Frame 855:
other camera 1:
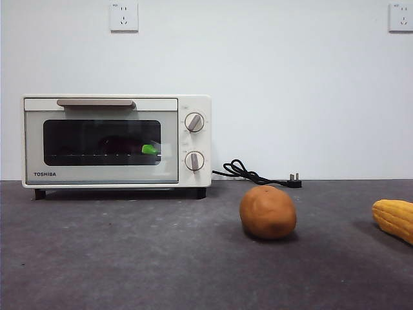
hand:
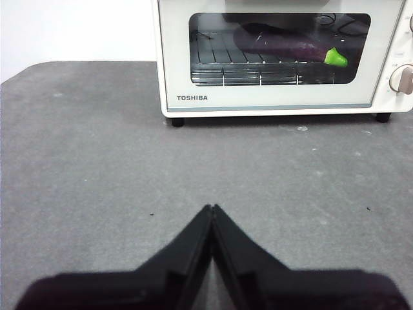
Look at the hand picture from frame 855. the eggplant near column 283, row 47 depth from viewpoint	374 millimeters
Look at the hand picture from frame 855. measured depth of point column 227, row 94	398 millimeters
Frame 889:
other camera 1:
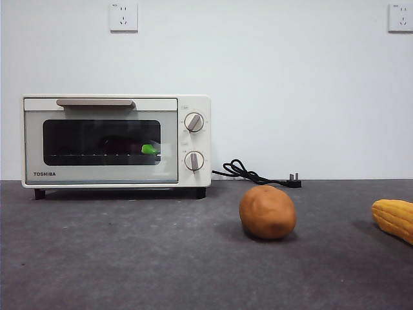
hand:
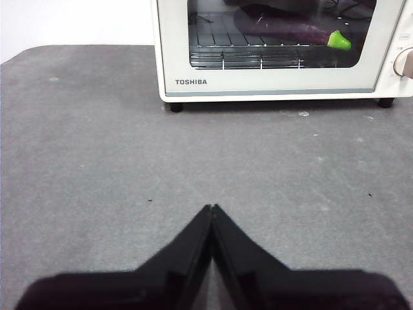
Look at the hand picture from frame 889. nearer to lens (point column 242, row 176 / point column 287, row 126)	Point column 242, row 176
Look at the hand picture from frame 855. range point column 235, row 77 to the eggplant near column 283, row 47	71 millimeters
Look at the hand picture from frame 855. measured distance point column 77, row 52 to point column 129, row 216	572 millimeters
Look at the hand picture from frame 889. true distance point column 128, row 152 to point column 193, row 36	159 millimeters
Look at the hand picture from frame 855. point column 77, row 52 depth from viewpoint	705 millimeters
